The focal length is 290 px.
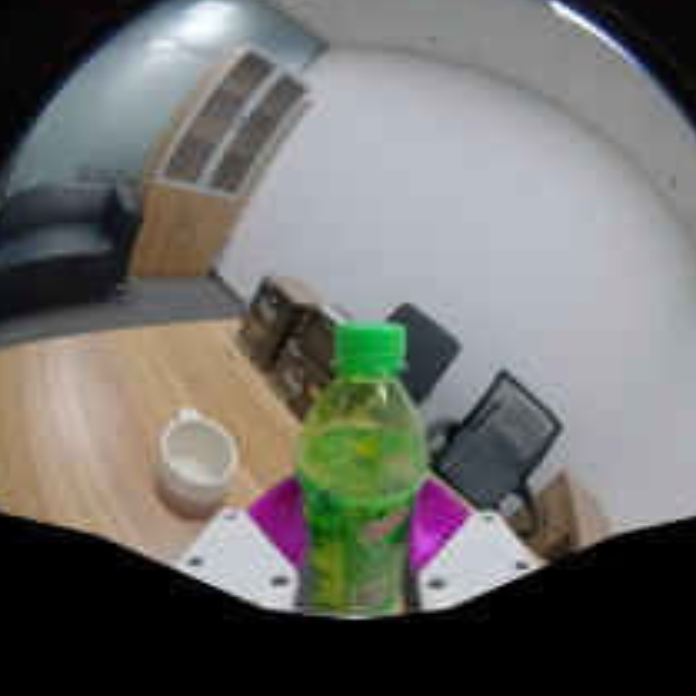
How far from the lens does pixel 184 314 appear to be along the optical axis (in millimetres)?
1684

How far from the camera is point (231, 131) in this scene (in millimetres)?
1472

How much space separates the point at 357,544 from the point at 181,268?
93.90 inches

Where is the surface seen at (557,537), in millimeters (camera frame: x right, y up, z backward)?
(737, -670, -636)

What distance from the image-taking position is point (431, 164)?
136.1 centimetres

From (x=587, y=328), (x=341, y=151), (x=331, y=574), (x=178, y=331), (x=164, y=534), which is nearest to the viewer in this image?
(x=331, y=574)

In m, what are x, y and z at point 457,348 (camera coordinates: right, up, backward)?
(0.488, 0.002, -1.234)

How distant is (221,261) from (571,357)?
2.555 meters

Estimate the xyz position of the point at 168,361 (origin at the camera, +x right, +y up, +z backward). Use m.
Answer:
(-0.272, -0.018, -0.378)

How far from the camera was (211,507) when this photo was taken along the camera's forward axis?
21.7cm

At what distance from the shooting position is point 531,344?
124.2 centimetres

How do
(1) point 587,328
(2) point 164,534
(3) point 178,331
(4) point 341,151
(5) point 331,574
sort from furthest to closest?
(4) point 341,151, (1) point 587,328, (3) point 178,331, (2) point 164,534, (5) point 331,574

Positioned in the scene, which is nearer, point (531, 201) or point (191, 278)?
point (531, 201)

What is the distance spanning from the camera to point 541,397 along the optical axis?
1.233 metres

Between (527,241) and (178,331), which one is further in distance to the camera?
(527,241)

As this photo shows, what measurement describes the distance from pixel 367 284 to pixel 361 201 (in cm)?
52.2

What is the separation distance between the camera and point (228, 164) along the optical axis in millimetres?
1667

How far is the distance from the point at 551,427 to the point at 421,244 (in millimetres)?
1118

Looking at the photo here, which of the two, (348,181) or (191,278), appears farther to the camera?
(191,278)

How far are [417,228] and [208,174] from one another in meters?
1.502

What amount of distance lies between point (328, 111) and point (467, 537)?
2.417 m

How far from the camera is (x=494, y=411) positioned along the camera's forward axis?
3.177 ft

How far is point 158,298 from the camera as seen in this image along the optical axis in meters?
1.645
